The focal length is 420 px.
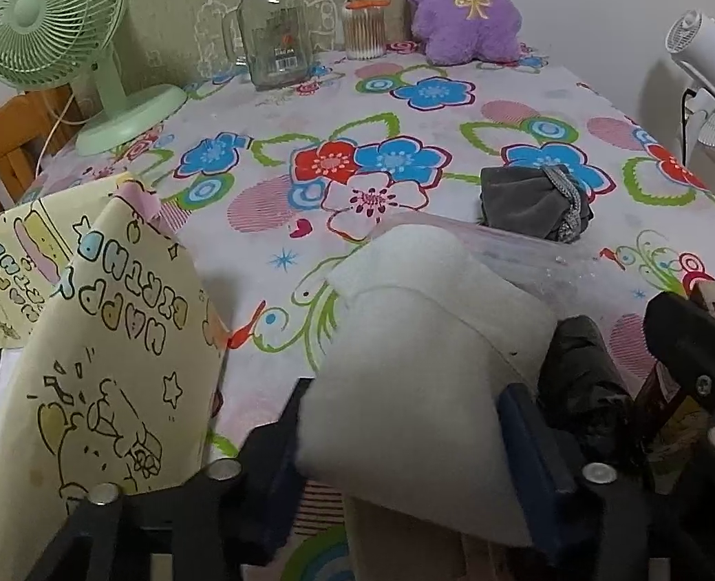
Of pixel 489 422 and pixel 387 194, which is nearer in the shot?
pixel 489 422

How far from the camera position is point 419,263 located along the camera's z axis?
0.402 feet

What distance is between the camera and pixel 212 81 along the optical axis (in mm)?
545

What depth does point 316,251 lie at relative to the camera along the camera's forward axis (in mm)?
241

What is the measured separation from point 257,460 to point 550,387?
3.83 inches

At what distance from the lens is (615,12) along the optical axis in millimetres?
497

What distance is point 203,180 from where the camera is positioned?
12.86 inches

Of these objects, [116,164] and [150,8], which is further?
[150,8]

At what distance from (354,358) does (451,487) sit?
0.125 feet

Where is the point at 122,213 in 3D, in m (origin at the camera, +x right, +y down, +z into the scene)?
(-0.082, -0.026, 0.129)

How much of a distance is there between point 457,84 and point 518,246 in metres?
0.298

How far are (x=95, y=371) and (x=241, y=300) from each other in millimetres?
121

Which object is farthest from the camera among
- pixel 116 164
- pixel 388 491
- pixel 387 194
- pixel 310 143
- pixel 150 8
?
pixel 150 8

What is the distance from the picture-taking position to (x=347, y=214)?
26.2cm

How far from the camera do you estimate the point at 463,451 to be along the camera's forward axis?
91mm

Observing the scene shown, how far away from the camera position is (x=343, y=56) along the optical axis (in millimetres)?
520

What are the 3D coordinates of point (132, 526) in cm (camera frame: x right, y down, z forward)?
(-4.4, 4.4, 6.3)

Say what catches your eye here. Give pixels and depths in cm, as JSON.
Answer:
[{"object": "yellow fabric bin", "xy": [59, 350], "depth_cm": 9.2}]
